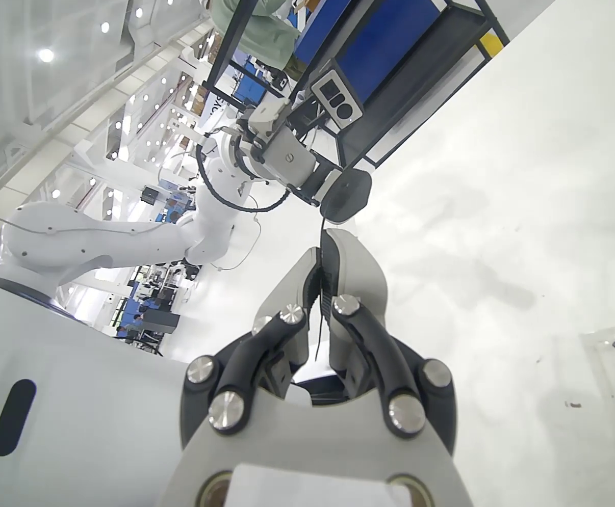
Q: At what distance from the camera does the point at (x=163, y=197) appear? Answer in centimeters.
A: approximately 506.9 centimeters
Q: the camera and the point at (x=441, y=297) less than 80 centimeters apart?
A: yes
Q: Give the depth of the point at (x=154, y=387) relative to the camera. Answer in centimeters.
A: approximately 34.8 centimeters
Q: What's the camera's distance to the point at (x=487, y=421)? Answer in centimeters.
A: approximately 23.5 centimeters
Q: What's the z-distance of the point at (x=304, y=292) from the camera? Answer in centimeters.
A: approximately 9.9 centimeters
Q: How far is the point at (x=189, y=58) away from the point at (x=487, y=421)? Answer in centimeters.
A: approximately 754.5 centimeters
